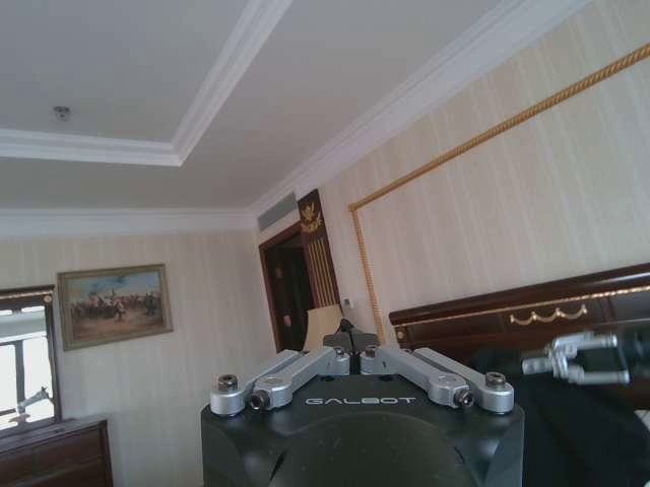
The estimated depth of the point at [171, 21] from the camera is one hundred sixty-five centimetres.
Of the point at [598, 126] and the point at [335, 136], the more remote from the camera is the point at [335, 136].
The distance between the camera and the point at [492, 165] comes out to one hundred ninety-five centimetres.
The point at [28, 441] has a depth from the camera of two hundred twenty-nine centimetres.
